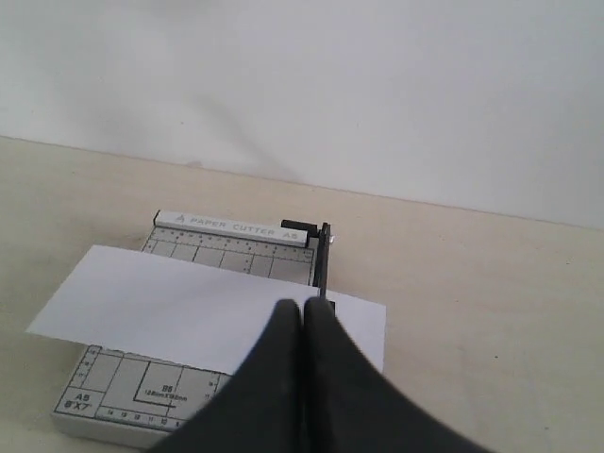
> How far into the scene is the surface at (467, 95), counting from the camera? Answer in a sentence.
In camera coordinates, the surface at (467, 95) has a depth of 508 mm.
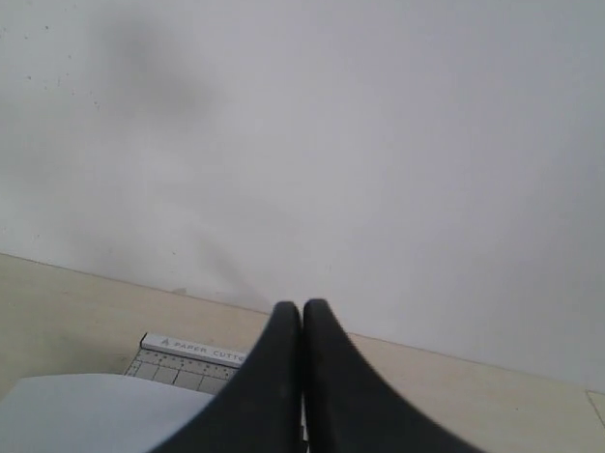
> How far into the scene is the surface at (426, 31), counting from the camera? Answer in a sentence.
In camera coordinates, the surface at (426, 31) has a depth of 493 mm.
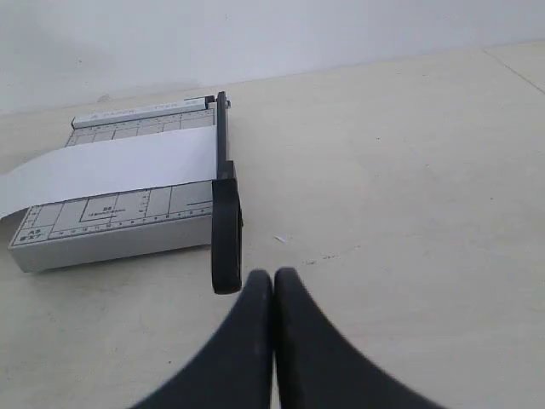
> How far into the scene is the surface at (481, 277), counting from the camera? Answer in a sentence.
In camera coordinates, the surface at (481, 277) has a depth of 315 mm.
